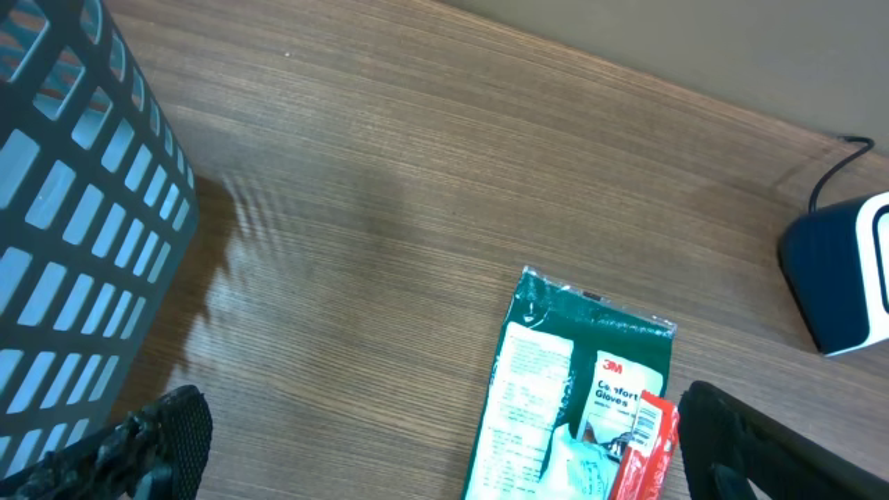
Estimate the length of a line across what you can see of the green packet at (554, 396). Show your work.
Real span ~ 11.1 cm
Edge pixels: (491, 381), (634, 417)
Span in pixels = sqrt((634 - 491)**2 + (417 - 381)**2) = 147 px
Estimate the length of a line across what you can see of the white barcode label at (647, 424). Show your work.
Real span ~ 3.4 cm
Edge pixels: (640, 451), (652, 406)
Span in pixels = sqrt((652 - 640)**2 + (451 - 406)**2) = 47 px
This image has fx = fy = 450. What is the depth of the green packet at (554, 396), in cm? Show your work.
Depth = focal length * real span / span in pixels = 450 * 11.1 / 147 = 34.0 cm
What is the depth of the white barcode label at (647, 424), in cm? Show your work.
Depth = focal length * real span / span in pixels = 450 * 3.4 / 47 = 32.6 cm
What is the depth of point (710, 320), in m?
0.380
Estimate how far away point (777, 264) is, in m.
0.405
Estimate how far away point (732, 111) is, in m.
0.448
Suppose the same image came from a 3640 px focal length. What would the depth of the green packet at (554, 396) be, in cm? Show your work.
Depth = focal length * real span / span in pixels = 3640 * 11.1 / 147 = 274.9 cm
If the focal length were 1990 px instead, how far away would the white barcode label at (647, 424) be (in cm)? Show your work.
Depth = focal length * real span / span in pixels = 1990 * 3.4 / 47 = 144.0 cm
